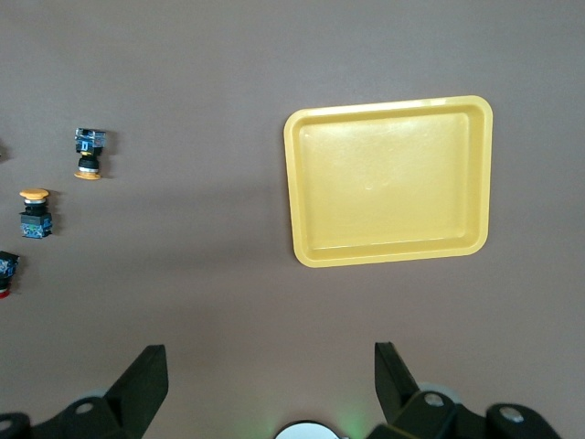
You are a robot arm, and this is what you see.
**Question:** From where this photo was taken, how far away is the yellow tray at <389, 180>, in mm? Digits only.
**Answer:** 604

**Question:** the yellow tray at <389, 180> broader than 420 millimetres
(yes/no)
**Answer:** no

